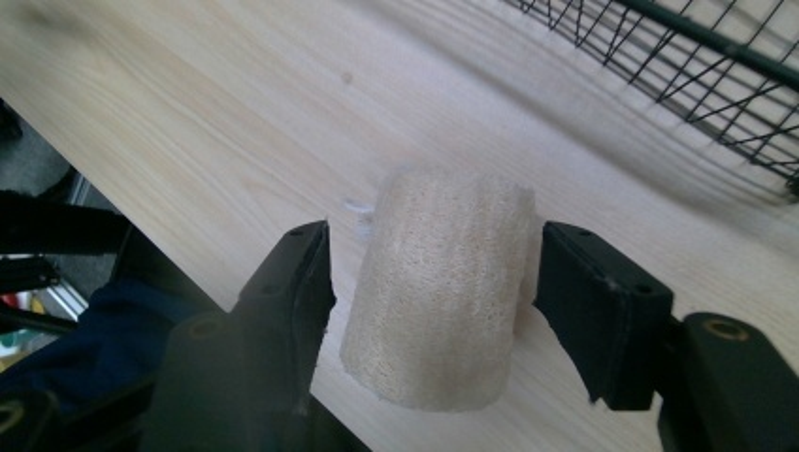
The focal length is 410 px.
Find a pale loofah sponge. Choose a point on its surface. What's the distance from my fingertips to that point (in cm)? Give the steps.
Where the fingertips would meet: pixel (431, 249), depth: about 11.2 cm
Pale loofah sponge: pixel (428, 338), depth: about 13.3 cm
Forward = object depth - fingertip depth = 13.3 - 11.2 = 2.1 cm
Right of the fingertips: about 0.1 cm
Down from the fingertips: about 3.0 cm
Total distance = sqrt(forward^2 + right^2 + down^2) = sqrt(2.1^2 + 0.1^2 + 3.0^2) = 3.7 cm
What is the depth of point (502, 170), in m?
0.182
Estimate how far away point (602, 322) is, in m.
0.076
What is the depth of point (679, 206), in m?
0.160
